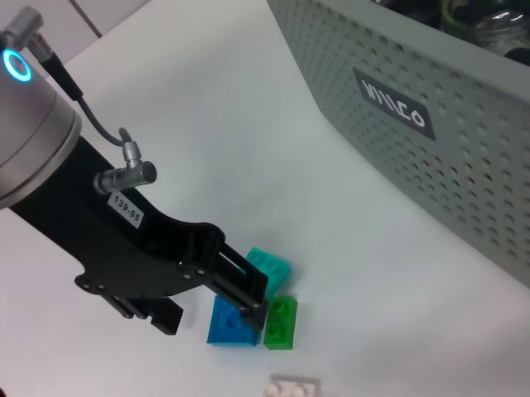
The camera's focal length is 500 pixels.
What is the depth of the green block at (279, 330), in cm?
30.2
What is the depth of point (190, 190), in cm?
42.3
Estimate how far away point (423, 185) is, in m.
0.280
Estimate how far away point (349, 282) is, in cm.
31.1
